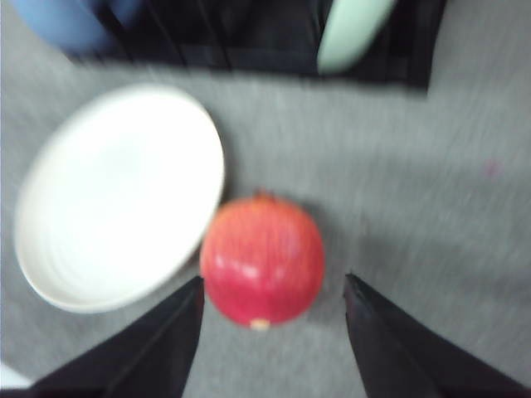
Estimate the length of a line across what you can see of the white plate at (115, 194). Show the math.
True size ≈ 20.1 cm
Edges: (42, 298), (195, 100)
Size in the image = sqrt((195 - 42)^2 + (298 - 100)^2) = 250 px
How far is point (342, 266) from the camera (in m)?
0.26
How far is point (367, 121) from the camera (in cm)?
29.1
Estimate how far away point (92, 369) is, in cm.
7.3
